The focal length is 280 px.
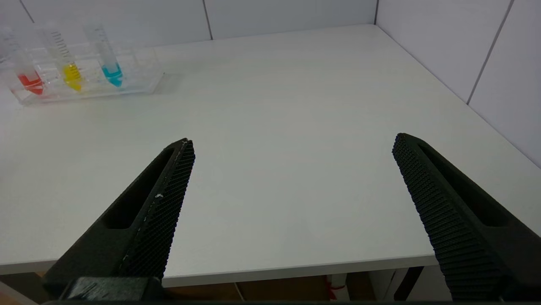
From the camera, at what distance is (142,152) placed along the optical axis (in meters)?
0.379

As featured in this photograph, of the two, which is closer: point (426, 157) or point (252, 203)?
point (426, 157)

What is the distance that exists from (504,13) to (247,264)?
40.1 centimetres

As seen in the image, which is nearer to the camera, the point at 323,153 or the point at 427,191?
the point at 427,191

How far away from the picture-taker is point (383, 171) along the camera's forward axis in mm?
324

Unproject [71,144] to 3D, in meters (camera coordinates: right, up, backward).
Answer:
(-0.298, 0.018, -0.404)

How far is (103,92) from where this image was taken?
20.20 inches

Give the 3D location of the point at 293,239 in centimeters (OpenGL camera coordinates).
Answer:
(2.0, -8.1, -27.0)

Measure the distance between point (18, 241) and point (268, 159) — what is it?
28.3cm

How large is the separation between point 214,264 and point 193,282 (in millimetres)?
25

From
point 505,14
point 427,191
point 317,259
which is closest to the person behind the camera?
point 427,191

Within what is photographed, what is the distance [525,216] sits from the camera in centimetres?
26.6

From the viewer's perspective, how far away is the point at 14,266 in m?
0.272

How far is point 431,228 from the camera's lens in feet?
0.305

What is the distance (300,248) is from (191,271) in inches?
4.08

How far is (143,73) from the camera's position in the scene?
540 millimetres

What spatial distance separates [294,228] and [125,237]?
8.66 inches

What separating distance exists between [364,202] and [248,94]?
278 millimetres

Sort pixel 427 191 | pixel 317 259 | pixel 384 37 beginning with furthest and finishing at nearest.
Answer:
pixel 384 37
pixel 317 259
pixel 427 191

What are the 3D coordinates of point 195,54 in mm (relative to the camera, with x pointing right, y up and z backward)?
(-179, 236, -640)

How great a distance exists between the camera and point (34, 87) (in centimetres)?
49.4

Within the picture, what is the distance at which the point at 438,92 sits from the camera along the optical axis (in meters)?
0.436

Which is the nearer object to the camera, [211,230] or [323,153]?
[211,230]
